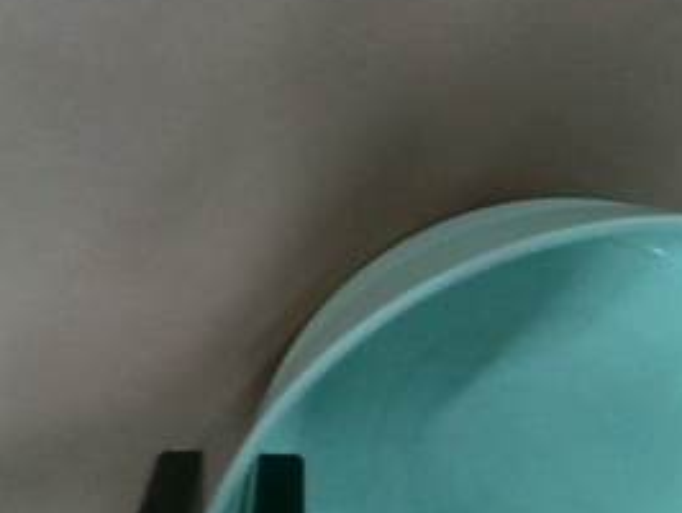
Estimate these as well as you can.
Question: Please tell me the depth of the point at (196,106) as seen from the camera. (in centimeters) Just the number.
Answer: 15.7

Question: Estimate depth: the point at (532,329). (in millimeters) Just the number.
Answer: 178

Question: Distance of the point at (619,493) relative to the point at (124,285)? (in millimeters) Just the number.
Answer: 100

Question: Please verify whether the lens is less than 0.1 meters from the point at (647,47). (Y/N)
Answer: N

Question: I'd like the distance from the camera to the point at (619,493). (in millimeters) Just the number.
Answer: 194

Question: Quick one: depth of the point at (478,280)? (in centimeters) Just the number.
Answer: 17.2

